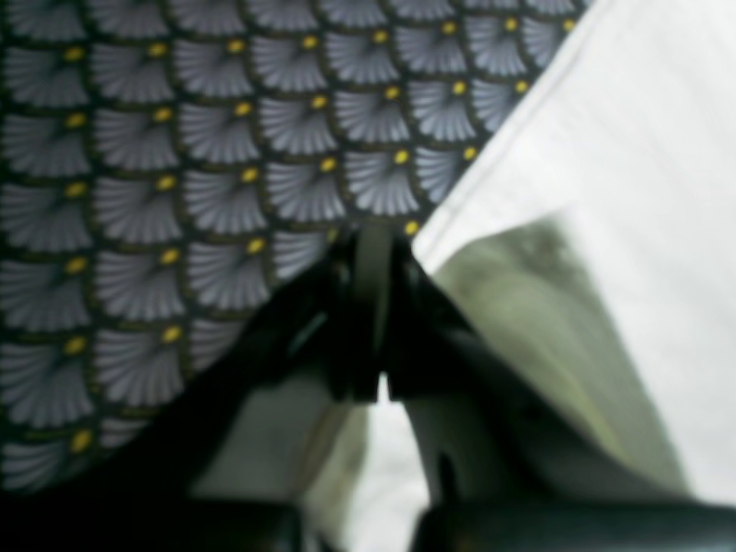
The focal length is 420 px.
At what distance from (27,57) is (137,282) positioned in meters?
0.096

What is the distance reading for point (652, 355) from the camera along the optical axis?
155 mm

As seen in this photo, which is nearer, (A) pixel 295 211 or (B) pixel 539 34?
(A) pixel 295 211

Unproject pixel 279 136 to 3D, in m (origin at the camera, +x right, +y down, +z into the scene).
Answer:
(-0.033, -0.052, 0.155)

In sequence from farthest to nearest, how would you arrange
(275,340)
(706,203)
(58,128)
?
(706,203) → (58,128) → (275,340)

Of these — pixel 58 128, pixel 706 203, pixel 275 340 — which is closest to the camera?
pixel 275 340

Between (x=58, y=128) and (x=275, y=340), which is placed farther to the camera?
(x=58, y=128)

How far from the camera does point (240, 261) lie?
14.2 cm

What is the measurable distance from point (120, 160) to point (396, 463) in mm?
139

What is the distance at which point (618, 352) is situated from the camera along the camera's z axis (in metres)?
0.151

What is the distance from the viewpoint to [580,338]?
0.488 feet

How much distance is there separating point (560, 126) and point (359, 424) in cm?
14.2

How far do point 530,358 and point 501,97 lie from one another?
0.105 metres

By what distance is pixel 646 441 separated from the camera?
144 millimetres

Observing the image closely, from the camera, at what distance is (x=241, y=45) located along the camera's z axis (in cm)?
16.2

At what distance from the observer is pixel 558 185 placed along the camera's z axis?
0.544 feet

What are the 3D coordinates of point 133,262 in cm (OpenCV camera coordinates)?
(-7.9, -0.4, 13.7)

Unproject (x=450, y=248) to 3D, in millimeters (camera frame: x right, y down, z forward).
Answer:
(30, -10, 153)

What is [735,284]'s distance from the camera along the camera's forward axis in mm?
166

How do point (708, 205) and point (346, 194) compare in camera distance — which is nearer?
point (346, 194)

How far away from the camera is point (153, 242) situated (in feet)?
0.459

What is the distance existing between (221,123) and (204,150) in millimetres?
13

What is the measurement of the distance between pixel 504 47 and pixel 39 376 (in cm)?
21.0
